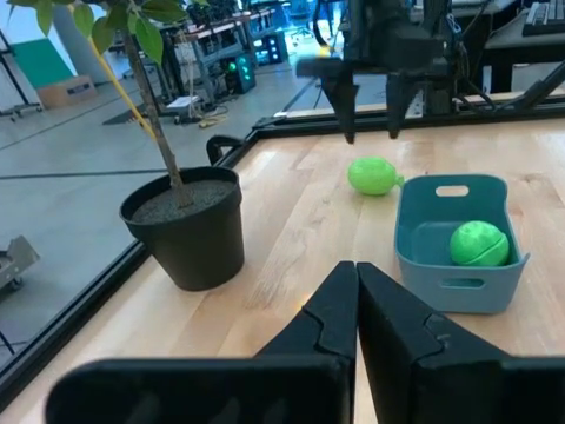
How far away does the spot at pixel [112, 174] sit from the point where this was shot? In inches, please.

131.4in

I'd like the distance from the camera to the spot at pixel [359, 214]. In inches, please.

18.8in

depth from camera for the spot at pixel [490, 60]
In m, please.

0.952m

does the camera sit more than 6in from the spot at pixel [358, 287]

no

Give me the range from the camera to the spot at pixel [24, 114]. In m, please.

5.915m

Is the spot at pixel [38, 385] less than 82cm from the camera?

yes

